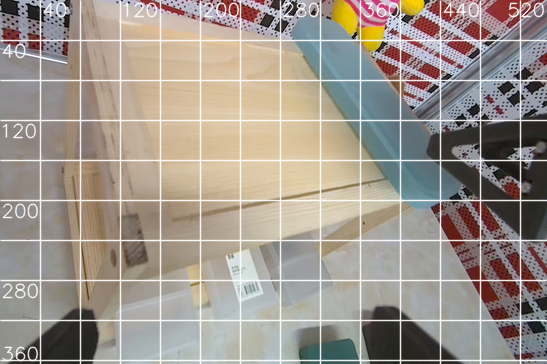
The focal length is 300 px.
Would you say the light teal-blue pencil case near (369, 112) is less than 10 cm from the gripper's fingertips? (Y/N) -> N.
